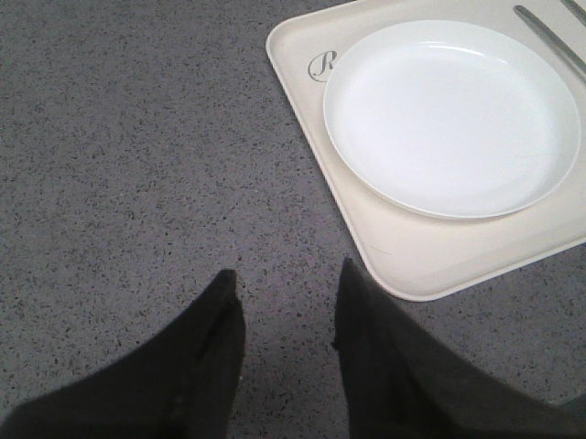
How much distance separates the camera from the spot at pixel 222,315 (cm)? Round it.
10cm
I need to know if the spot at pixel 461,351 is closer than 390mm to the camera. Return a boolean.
true
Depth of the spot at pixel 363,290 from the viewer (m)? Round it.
0.11m
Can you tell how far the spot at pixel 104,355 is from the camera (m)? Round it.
0.27m
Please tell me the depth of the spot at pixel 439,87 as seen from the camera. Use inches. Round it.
14in
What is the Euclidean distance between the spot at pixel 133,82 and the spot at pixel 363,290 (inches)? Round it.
13in
